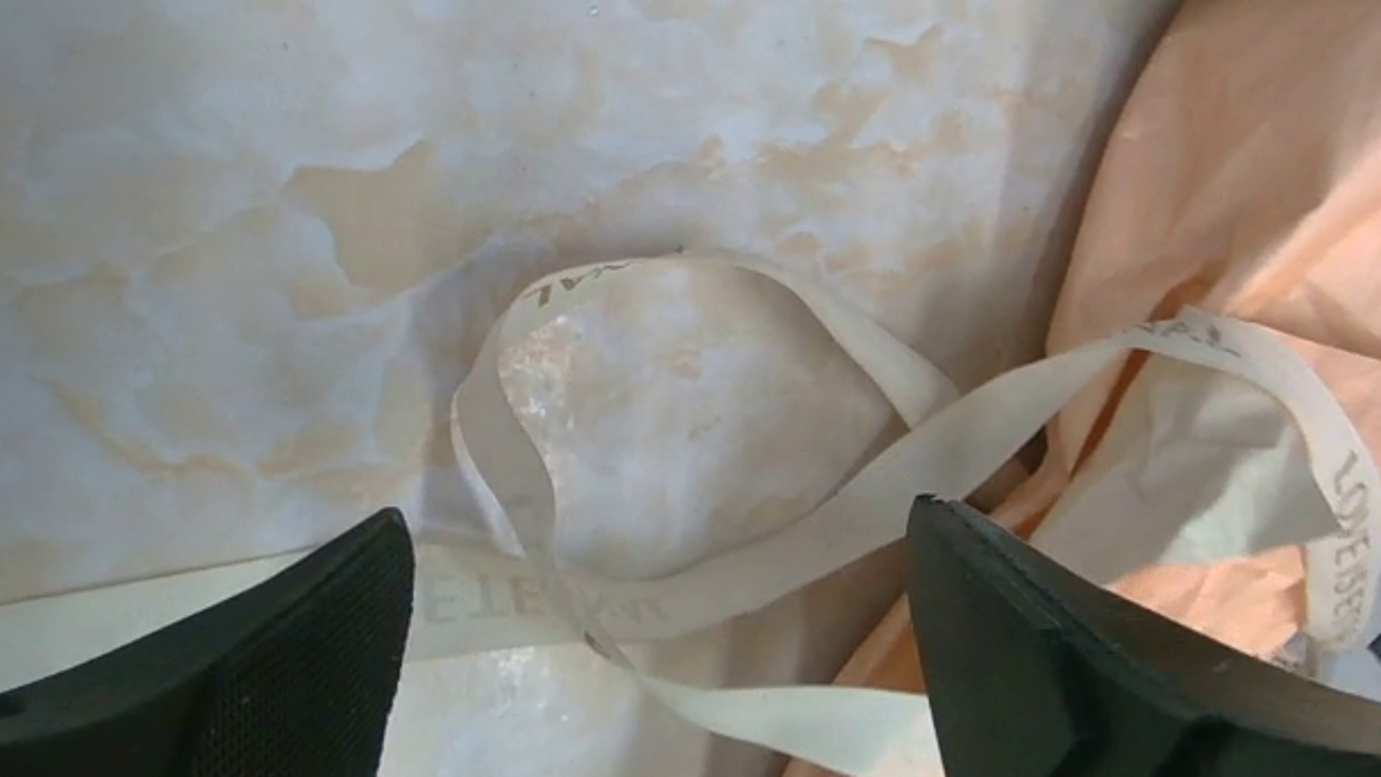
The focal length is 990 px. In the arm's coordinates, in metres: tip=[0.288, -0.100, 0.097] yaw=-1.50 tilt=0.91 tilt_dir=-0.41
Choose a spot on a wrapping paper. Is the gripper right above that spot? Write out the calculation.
Wrapping paper: at (1302, 207)
Spot straight below the gripper: (487, 457)
Gap right in the picture ≈ 0.188 m
Gap up in the picture ≈ 0.060 m
Picture right, in the arm's axes = (cos(yaw), sin(yaw)) = (cos(-1.50), sin(-1.50)) = (0.071, -0.997)
Picture up, in the arm's axes = (-sin(yaw), cos(yaw)) = (0.997, 0.071)
Move = gap right · picture right + gap up · picture up = 0.188 · (0.071, -0.997) + 0.060 · (0.997, 0.071) = (0.073, -0.183) m
New position = tip + move = (0.288, -0.100) + (0.073, -0.183) = (0.361, -0.283) m
Length of the move = √(0.073² + (-0.183)²) = 0.197 m
Lined up (within 0.02 m)? 0.197 ≥ 0.02, so no
